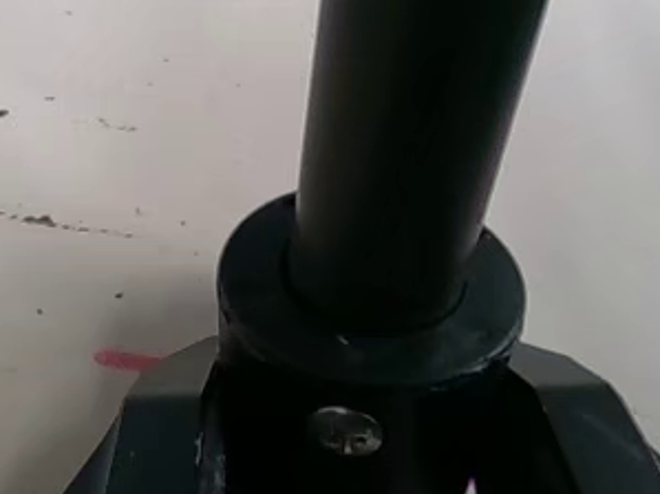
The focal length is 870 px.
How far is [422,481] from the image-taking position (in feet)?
0.269

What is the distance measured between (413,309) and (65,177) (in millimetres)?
75

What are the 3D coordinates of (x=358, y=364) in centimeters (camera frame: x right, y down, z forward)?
(0.2, 1.0, 7.4)

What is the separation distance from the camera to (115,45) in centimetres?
15.8

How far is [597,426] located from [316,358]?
0.024 metres

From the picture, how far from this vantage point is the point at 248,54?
16.7 centimetres

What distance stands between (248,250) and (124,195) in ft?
0.176

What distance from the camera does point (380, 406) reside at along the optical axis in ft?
0.242

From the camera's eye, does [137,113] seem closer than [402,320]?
No

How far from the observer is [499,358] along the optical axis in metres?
0.076

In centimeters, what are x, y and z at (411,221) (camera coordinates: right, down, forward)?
(0.6, -0.2, 7.0)

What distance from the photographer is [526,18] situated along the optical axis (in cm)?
6.3

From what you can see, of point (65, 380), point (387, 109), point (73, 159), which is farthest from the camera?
point (73, 159)

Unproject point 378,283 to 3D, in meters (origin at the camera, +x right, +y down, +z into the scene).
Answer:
(0.004, 0.003, 0.074)

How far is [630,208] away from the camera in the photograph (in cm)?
16.1

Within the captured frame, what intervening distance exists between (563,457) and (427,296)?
0.017 meters

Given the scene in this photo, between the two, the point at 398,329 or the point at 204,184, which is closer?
the point at 398,329

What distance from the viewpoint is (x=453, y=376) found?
0.074 metres

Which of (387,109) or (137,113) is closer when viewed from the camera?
(387,109)

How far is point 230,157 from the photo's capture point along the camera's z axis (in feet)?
0.473

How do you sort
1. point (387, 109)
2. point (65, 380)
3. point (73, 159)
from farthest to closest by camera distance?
point (73, 159)
point (65, 380)
point (387, 109)

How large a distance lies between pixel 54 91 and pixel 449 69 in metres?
0.100

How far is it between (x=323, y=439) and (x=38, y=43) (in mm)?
106
